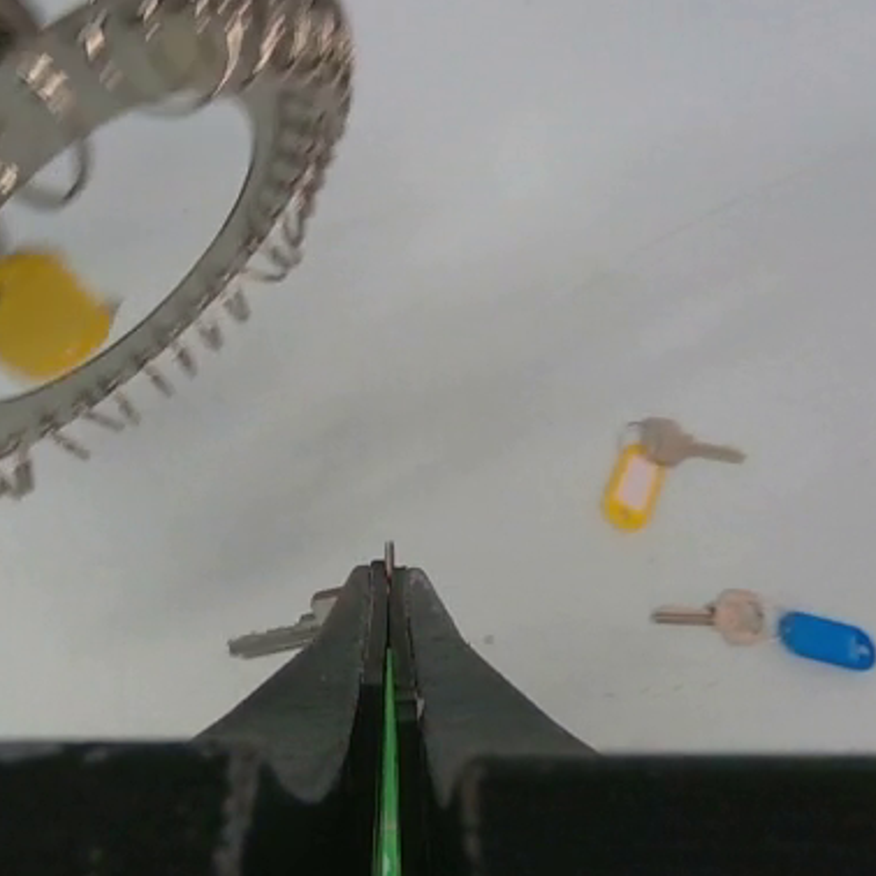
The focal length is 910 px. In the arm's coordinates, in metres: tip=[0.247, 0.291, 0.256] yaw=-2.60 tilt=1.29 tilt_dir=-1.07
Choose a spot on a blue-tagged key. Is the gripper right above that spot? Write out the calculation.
Blue-tagged key: at (828, 640)
Spot straight below the gripper: (320, 756)
Offset right in the picture ≈ 0.228 m
Offset up in the picture ≈ 0.052 m
Picture right, in the arm's axes = (cos(yaw), sin(yaw)) = (cos(-2.60), sin(-2.60)) = (-0.857, -0.516)
Picture up, in the arm's axes = (-sin(yaw), cos(yaw)) = (0.516, -0.857)
Move = offset right * picture right + offset up * picture up = 0.228 * (-0.857, -0.516) + 0.052 * (0.516, -0.857) = (-0.169, -0.162) m
Target = tip + move = (0.247, 0.291) + (-0.169, -0.162) = (0.078, 0.129) m
Length of the move = sqrt((-0.169)^2 + (-0.162)^2) = 0.234 m
Lined up (within 0.02 m)? 0.234 >= 0.02, so no
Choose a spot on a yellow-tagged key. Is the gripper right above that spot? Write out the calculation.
Yellow-tagged key: at (631, 494)
Spot straight below the gripper: (320, 756)
Offset right in the picture ≈ 0.141 m
Offset up in the picture ≈ 0.118 m
Picture right, in the arm's axes = (cos(yaw), sin(yaw)) = (cos(-2.60), sin(-2.60)) = (-0.857, -0.516)
Picture up, in the arm's axes = (-sin(yaw), cos(yaw)) = (0.516, -0.857)
Move = offset right * picture right + offset up * picture up = 0.141 * (-0.857, -0.516) + 0.118 * (0.516, -0.857) = (-0.060, -0.174) m
Target = tip + move = (0.247, 0.291) + (-0.060, -0.174) = (0.187, 0.117) m
Length of the move = sqrt((-0.060)^2 + (-0.174)^2) = 0.184 m
Lined up (within 0.02 m)? 0.184 >= 0.02, so no
